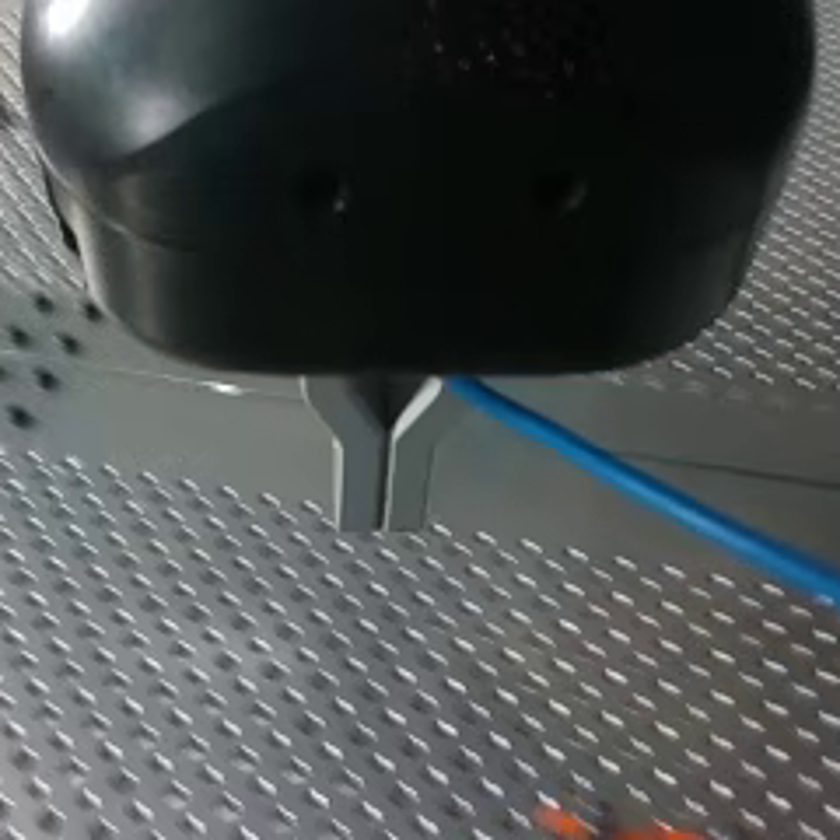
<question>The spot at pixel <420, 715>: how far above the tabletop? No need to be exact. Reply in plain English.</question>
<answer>Its height is 0 mm.</answer>
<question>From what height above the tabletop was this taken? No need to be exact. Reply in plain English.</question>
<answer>The camera is at 362 mm.</answer>
